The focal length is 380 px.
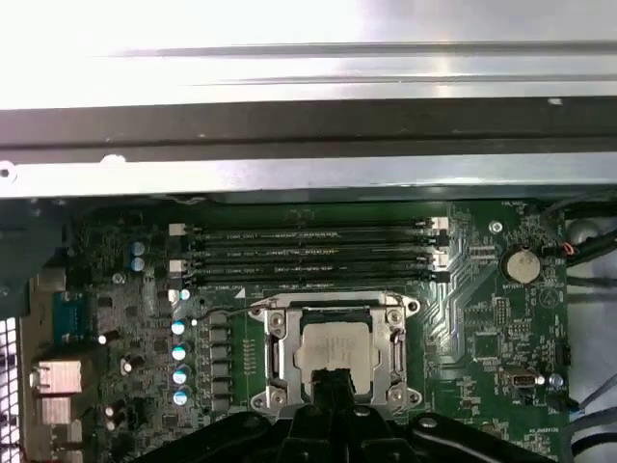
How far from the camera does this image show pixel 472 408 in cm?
23.2

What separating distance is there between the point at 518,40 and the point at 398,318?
19.7 cm

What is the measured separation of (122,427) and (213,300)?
94mm

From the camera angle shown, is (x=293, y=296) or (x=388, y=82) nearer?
(x=293, y=296)

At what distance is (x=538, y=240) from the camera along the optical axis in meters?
0.232

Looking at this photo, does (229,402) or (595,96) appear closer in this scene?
(595,96)

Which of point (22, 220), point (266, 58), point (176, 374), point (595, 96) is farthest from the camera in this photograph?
point (266, 58)

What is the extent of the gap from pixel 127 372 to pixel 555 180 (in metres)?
0.234

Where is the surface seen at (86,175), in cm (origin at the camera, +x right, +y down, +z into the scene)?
(-4.7, -1.3, 8.0)

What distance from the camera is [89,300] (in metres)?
0.228

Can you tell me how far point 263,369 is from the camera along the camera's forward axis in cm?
22.9

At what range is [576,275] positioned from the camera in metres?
0.247

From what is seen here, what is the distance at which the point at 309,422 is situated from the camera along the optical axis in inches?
4.08

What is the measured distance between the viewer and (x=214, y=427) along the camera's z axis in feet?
0.338

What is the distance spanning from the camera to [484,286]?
9.12 inches

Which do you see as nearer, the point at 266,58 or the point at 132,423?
the point at 132,423

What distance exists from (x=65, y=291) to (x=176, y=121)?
19.4 centimetres

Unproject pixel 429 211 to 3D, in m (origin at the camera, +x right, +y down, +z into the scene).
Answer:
(0.074, -0.014, 0.229)

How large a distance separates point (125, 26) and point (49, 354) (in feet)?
0.683

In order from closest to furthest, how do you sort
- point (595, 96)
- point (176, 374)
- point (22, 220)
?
point (595, 96) < point (22, 220) < point (176, 374)

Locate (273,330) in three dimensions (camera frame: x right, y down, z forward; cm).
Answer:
(-1.9, 5.6, 22.5)

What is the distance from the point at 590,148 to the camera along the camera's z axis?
80 mm

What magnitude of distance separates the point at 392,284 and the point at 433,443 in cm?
13.3
